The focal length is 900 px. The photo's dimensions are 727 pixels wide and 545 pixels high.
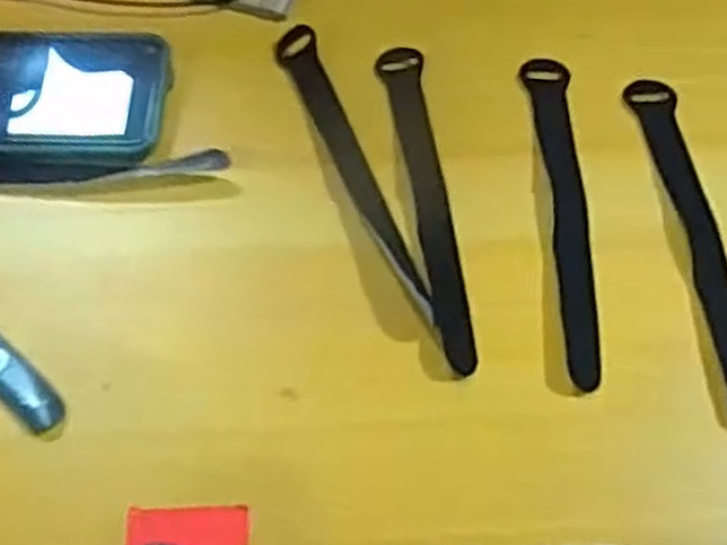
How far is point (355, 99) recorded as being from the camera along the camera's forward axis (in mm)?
487

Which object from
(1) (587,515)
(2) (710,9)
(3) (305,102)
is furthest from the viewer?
(2) (710,9)

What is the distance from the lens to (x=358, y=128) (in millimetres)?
477

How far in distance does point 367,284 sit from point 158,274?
101mm

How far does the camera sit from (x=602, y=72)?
506 mm

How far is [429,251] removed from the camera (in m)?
0.436

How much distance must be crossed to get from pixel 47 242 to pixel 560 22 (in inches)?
12.29

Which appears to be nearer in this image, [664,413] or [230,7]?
[664,413]

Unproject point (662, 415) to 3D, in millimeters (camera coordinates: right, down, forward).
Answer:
(127, 60, 401)

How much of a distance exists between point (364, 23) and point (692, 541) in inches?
12.24

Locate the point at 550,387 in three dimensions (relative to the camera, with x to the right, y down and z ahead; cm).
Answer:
(8.1, 4.9, 40.6)

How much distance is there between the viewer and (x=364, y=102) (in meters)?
0.487

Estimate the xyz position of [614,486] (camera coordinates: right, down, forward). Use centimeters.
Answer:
(10.3, 8.7, 38.9)

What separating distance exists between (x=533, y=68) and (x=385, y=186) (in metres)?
0.121

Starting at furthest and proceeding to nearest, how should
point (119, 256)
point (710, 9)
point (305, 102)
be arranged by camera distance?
point (710, 9) > point (305, 102) > point (119, 256)

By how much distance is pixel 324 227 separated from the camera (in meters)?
0.443

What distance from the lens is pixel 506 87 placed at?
1.633ft

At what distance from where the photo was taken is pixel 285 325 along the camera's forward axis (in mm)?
417

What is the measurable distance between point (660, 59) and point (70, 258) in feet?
1.120

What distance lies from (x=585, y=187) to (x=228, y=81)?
0.199 m

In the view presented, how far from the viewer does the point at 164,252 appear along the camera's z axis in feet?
1.433

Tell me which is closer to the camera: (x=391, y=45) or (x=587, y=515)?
(x=587, y=515)

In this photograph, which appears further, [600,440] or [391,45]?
[391,45]
